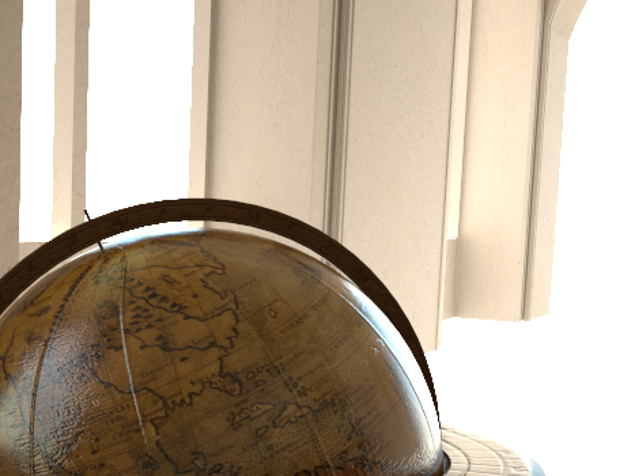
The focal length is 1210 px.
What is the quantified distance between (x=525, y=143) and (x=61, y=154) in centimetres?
995

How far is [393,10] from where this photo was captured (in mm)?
11038

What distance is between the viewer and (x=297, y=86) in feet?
32.0

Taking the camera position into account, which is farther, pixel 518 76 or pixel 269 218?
pixel 518 76

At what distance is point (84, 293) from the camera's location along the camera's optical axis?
1.98m

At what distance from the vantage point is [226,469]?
179cm

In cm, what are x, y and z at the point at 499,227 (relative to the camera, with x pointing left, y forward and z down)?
(-258, 1713, -14)

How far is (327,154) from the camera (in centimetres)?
996

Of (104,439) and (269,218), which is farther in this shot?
(269,218)

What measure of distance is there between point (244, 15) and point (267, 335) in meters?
8.26

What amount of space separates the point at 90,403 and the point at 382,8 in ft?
30.4

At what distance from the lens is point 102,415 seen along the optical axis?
1.81 m

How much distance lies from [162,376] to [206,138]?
8210mm

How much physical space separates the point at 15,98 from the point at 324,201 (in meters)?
4.19

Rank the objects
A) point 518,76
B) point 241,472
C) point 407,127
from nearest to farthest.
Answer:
point 241,472 < point 407,127 < point 518,76

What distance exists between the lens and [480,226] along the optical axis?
679 inches

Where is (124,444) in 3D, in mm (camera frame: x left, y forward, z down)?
(290, 1794, 308)

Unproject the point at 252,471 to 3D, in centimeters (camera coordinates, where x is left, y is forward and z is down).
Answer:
(10, 179, 35)

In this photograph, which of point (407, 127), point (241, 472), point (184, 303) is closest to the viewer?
point (241, 472)

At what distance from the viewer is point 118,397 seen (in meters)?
1.82

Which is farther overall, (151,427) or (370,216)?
(370,216)

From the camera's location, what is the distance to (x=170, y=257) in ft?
6.61

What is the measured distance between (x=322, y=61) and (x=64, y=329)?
802cm
